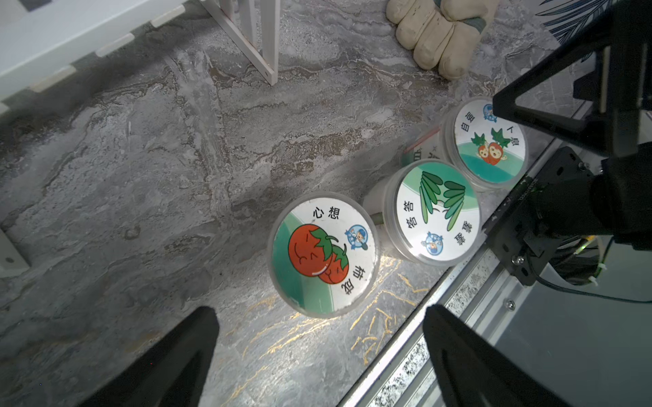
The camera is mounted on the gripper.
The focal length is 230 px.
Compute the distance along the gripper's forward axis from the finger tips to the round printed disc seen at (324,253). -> 0.063 m.
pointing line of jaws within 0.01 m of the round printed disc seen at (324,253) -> No.
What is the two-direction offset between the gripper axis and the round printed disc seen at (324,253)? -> Right by 0.002 m, then down by 0.022 m.
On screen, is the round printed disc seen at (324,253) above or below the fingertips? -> Above.
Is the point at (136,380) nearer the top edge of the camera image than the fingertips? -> No.
